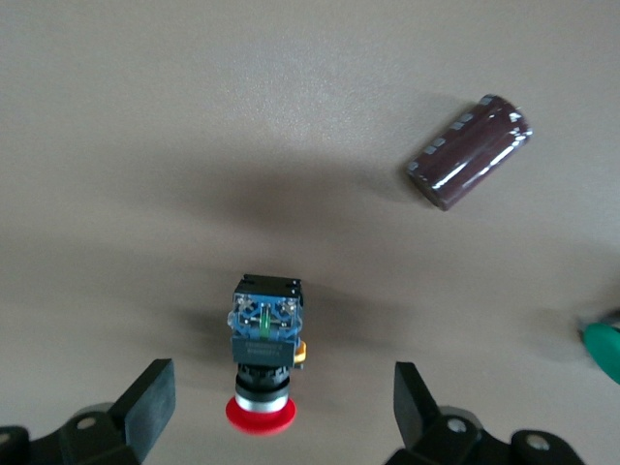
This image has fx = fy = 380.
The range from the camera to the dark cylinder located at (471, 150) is 170 millimeters.
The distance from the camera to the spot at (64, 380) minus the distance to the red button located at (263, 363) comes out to 33 millimeters.
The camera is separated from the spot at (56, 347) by 220 millimeters.
